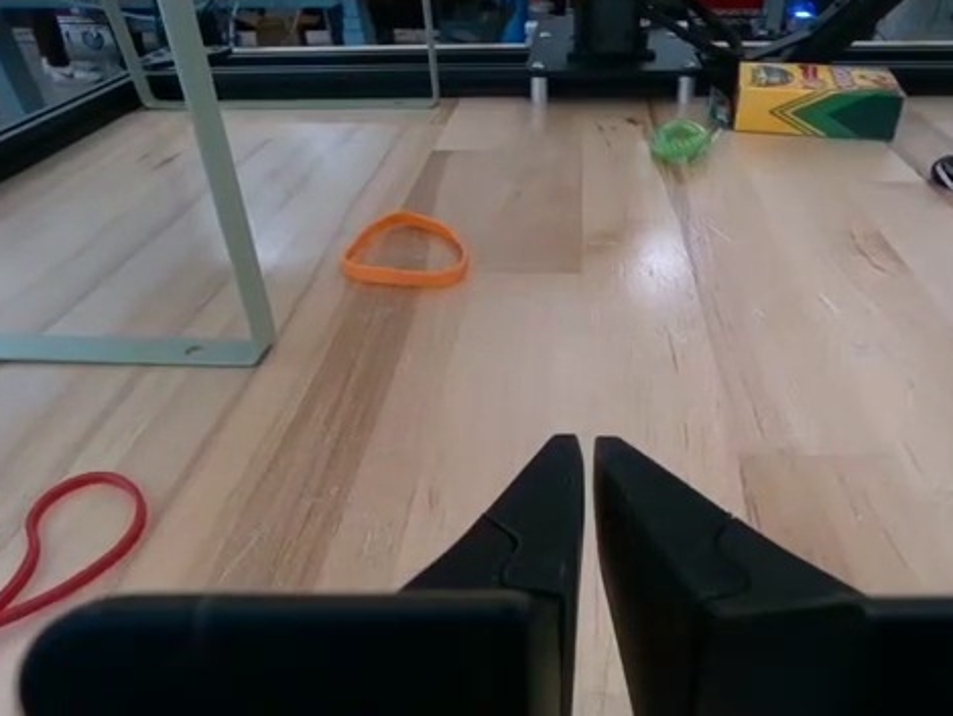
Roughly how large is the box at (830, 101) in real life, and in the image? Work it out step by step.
Actual size ≈ 12.3 cm
Edges: (712, 95), (901, 105)
Apparent size = √((901 - 712)² + (105 - 95)²) = 189 px
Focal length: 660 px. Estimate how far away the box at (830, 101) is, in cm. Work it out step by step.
Distance = focal length · actual size / apparent size = 660 · 12.3 / 189 = 43.0 cm
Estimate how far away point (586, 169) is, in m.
0.375
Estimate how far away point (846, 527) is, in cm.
17.1
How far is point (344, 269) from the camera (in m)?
0.288
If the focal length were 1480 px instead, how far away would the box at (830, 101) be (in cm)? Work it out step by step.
Distance = focal length · actual size / apparent size = 1480 · 12.3 / 189 = 96.3 cm
